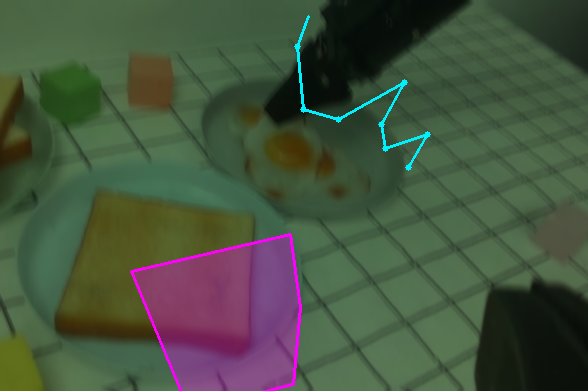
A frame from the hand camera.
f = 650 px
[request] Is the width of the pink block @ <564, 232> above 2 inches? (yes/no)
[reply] no
